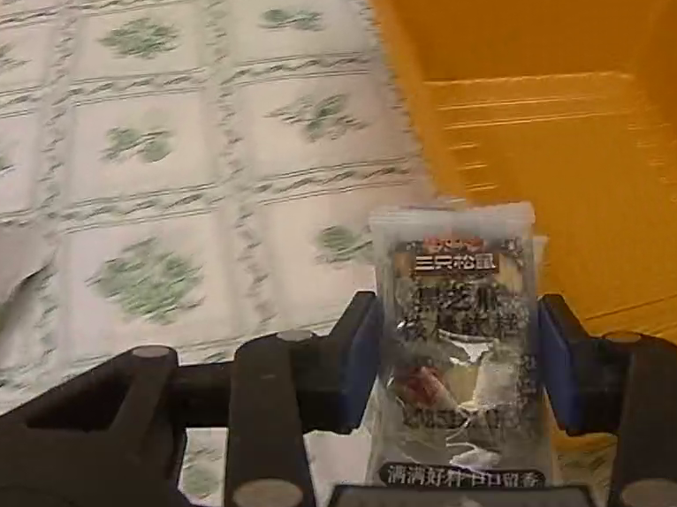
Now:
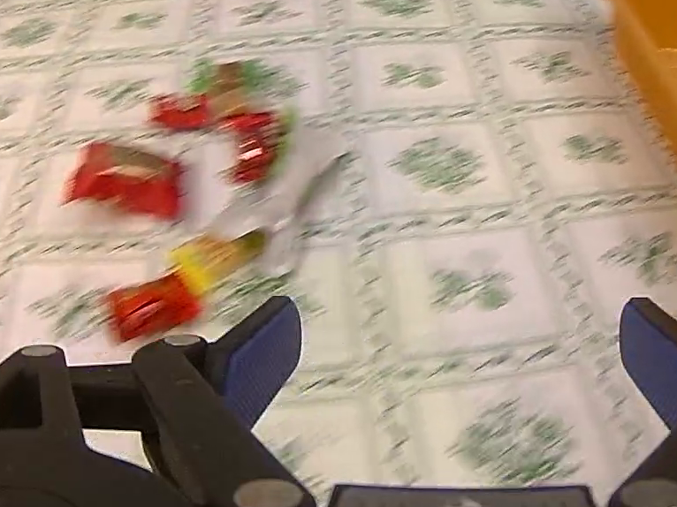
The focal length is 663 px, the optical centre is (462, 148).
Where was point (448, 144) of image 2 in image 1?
[164, 248]
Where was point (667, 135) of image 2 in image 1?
hidden
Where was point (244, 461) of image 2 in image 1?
on the gripper
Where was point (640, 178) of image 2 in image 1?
hidden
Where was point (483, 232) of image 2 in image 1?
hidden
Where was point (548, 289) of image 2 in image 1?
hidden
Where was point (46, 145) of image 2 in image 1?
out of view
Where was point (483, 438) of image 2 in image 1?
out of view
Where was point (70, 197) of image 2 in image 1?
out of view
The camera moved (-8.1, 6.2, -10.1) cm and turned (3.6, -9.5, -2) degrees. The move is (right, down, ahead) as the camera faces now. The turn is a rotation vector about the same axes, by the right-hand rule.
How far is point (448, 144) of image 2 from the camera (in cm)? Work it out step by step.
Same point in image 1: (164, 248)
Lens distortion: too large to triangulate
Depth by eye ≈ 39.2 cm
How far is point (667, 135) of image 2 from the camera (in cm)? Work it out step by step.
Same point in image 1: hidden, so can't triangulate
Depth by eye ≈ 40.1 cm
